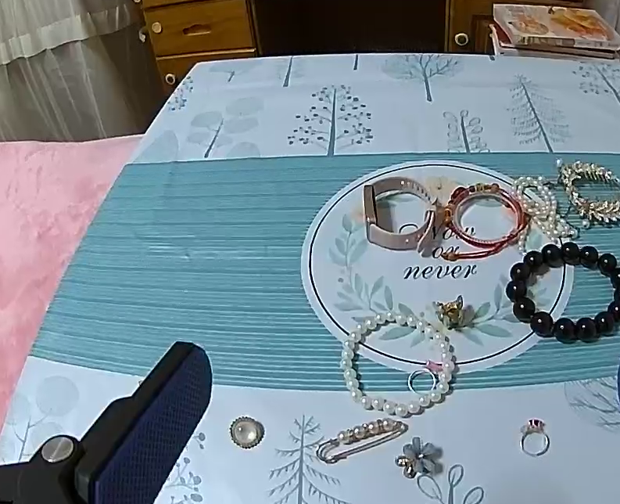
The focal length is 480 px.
### Seen from the camera, which is farther off, point (295, 2) or point (177, 255)?
point (295, 2)

### How far is point (295, 2) to point (465, 41)? Give it in centimetres. A rough figure will do. Spell it out.
fifty centimetres

### Point (465, 41) or point (87, 165), which one's closer?
point (87, 165)

### Please compare point (316, 279) and point (583, 114) and say which is nearer to the camera.
point (316, 279)

### Work out how far point (124, 304) is from the camera's viewpoint. Give it in centimetres. A rough figure will do. Spell it out.
thirty-six centimetres

